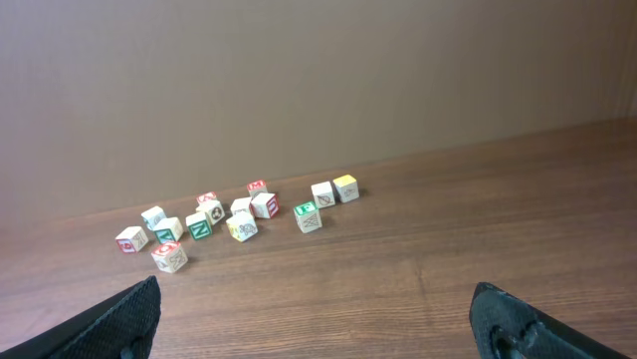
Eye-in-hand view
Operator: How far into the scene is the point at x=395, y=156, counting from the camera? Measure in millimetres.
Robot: About 621 millimetres.
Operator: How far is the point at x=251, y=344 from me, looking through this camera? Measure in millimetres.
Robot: About 309 millimetres.
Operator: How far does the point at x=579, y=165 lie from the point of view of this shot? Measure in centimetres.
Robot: About 46.1 centimetres.
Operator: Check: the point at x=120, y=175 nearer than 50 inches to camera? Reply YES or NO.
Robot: YES.
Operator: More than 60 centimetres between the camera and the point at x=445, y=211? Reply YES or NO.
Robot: NO.
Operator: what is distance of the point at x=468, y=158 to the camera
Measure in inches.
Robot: About 21.8 inches.
